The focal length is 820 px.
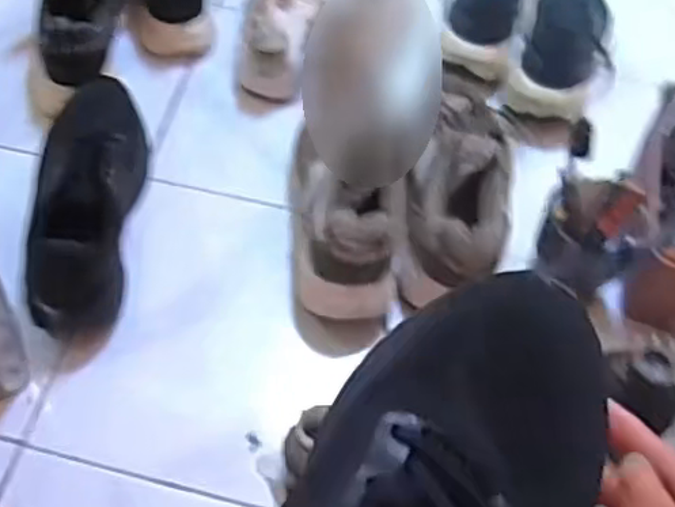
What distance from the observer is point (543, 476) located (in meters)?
0.34

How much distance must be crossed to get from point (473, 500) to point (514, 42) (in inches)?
30.42

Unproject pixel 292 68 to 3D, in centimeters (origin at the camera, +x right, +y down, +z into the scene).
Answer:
(-5.0, -20.5, 89.9)

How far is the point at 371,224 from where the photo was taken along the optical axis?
0.71m

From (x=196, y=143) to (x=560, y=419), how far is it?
2.026 ft

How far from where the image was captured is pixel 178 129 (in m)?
0.89

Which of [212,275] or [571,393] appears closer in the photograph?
[571,393]

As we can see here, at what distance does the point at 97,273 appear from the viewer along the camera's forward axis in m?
0.71

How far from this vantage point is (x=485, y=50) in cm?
91.3

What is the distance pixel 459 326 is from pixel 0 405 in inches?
19.19

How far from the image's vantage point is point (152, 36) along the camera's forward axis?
0.97 meters

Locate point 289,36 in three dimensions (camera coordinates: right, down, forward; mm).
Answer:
(-53, -243, 902)

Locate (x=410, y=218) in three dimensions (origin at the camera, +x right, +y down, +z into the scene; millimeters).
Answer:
(68, -34, 789)

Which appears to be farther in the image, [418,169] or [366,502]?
[418,169]

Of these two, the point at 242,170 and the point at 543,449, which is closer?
the point at 543,449

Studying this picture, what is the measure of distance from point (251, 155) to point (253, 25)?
0.470ft

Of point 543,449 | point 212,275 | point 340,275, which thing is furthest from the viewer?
point 212,275

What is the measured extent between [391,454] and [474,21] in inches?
29.64

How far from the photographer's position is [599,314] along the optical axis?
0.81 meters

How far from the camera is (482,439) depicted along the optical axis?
33.7 centimetres

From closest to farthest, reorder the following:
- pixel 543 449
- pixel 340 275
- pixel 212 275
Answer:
pixel 543 449 → pixel 340 275 → pixel 212 275

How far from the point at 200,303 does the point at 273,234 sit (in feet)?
0.34

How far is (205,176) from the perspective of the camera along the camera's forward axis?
2.818ft
